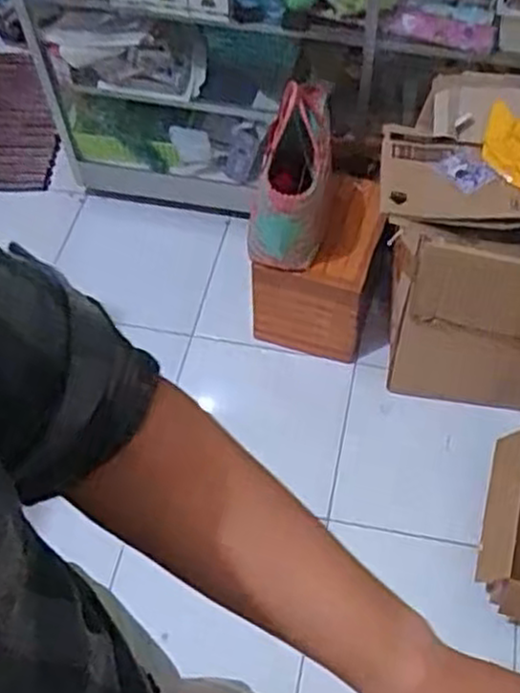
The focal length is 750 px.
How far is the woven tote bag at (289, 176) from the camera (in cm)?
151.9
